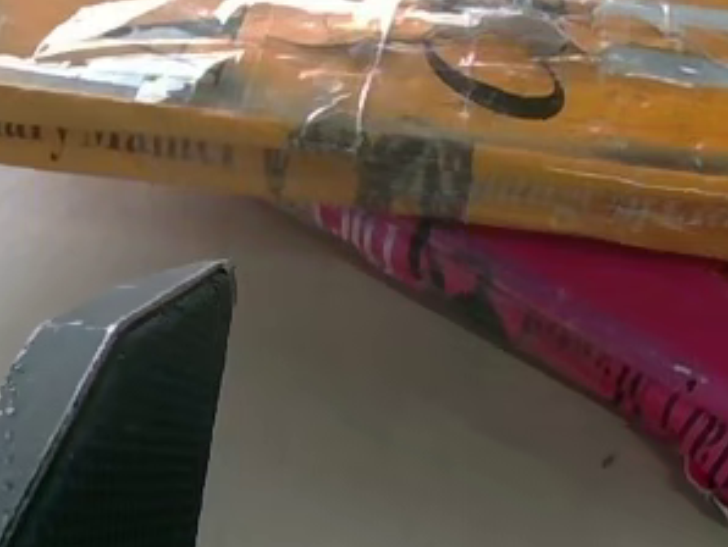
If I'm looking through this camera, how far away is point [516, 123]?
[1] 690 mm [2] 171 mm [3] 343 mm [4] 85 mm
2
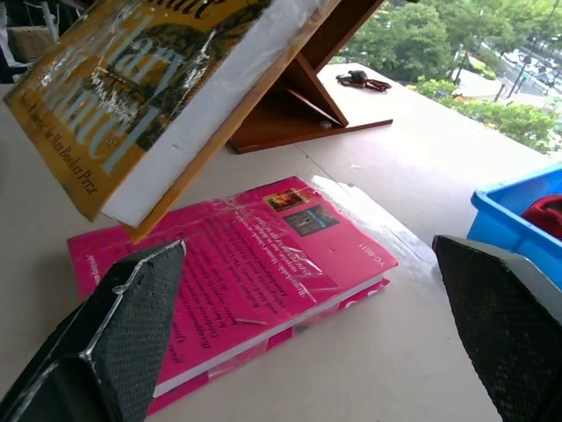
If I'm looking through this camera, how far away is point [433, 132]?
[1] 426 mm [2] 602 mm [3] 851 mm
2
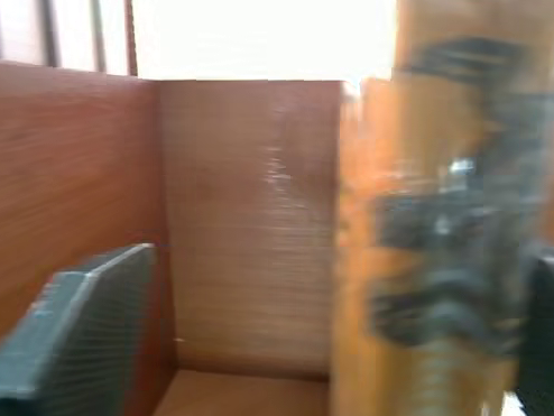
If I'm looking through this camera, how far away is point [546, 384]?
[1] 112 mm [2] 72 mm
2
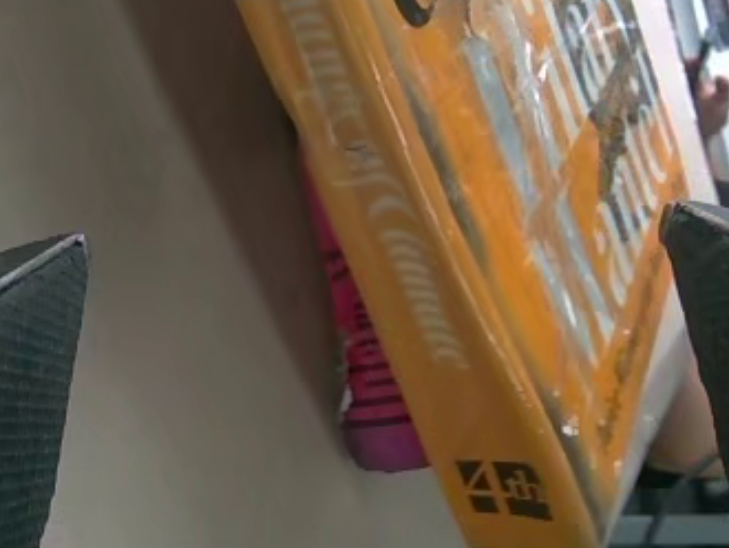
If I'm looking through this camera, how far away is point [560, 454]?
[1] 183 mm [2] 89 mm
1
